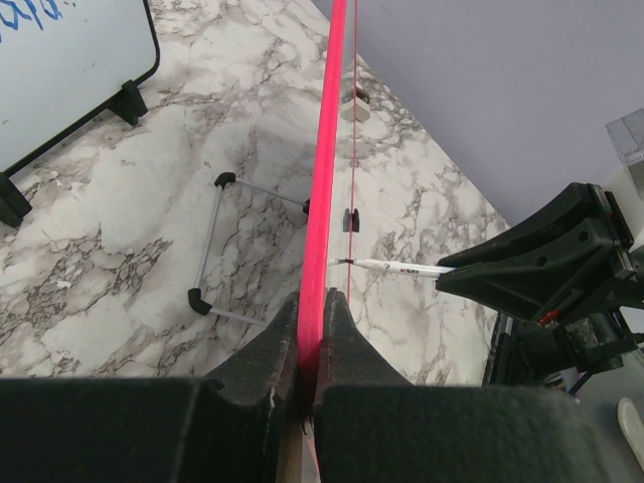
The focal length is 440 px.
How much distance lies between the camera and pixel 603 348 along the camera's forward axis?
0.512 meters

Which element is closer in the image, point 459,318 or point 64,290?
point 64,290

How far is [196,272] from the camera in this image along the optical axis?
1.256 ft

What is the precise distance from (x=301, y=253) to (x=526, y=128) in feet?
1.704

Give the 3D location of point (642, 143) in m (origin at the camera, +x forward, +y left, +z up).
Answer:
(0.248, -0.189, 0.058)

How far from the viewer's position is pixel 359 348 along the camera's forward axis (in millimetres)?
93

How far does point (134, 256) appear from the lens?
35.6 centimetres

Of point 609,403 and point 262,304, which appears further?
point 609,403

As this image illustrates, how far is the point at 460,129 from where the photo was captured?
0.805 metres

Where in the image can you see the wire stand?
(210,236)

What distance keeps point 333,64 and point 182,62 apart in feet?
1.313

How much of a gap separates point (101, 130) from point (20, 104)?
0.290 ft

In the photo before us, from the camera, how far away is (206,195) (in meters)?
0.428

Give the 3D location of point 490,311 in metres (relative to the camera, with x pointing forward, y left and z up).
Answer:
(0.635, -0.250, -0.104)

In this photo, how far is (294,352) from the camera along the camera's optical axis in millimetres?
94

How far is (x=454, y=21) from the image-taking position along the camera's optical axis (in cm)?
71.5

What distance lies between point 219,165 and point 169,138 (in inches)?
2.16

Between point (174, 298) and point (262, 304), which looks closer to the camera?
point (174, 298)
